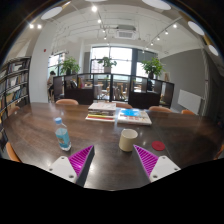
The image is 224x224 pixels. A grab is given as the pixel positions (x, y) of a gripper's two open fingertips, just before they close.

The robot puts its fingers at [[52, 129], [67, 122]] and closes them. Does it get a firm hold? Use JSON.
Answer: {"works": true}

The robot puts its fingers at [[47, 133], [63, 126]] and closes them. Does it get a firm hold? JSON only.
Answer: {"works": false, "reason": "slips"}

